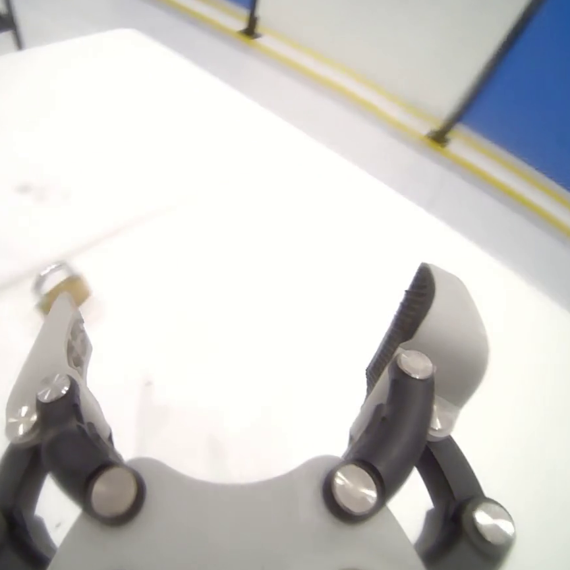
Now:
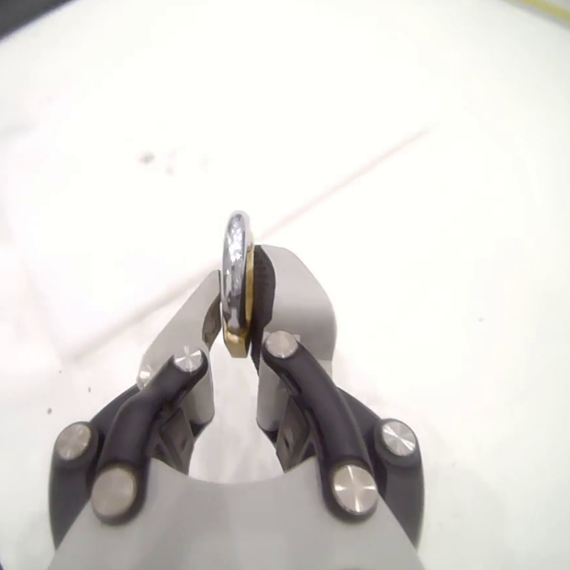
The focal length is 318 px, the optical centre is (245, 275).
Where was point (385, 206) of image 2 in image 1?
[174, 230]
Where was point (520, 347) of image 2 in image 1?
[231, 301]
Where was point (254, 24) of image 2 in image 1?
[116, 110]
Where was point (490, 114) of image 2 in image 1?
[246, 185]
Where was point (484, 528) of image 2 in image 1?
[198, 385]
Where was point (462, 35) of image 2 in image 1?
[245, 137]
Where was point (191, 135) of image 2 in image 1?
[60, 177]
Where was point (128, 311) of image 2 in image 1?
[2, 281]
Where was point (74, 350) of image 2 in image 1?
out of view
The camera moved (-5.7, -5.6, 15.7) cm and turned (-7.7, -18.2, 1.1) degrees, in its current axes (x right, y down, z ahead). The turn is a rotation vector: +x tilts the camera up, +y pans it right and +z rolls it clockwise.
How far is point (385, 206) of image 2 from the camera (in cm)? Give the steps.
Same point in image 1: (174, 230)
Lens distortion: small
Corrected for the turn = (174, 230) rotated by (7.7, 18.2, -1.1) degrees = (275, 187)
Parallax in x = 275 - 385 = -110 px
Pixels from centre = 275 - 245 = 30 px
Depth = (focal length × move right - pixels from centre × move ahead) / parallax = (318 × (-5.7) - 30 × 15.7) / (-110) = (-1812.6 - 471) / (-110) = -2283.6 / (-110) = 20.8 cm
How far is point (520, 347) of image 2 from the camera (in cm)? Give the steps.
Same point in image 1: (231, 301)
Lens distortion: too large to triangulate
Estimated depth ≈ 16.0 cm
